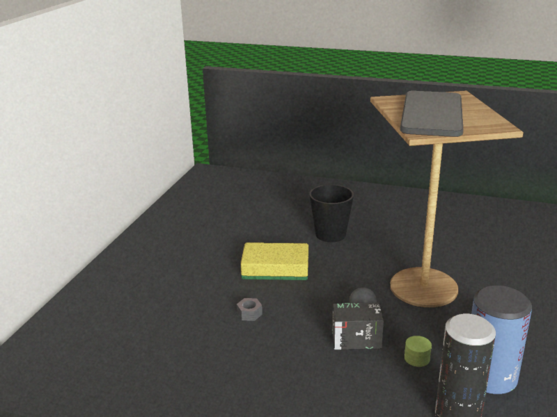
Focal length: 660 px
The phone at <432, 114> is farther from the camera than the can at <464, 366> by 146 mm.
The cup at <331, 213> lies at roughly 1110 mm from the camera.
Of the box at <357, 326> and pixel <478, 282>, the camera is farther from pixel <478, 282>.
The extra depth of pixel <344, 208> over pixel <459, 374> is 394 mm.
The actual distance between pixel <493, 145> and the box at <357, 326> is close to 641 mm.
In this image, the depth of pixel <500, 324> is roughly 757 mm.
From where the picture was taken, pixel <491, 330> is about 708 mm away.
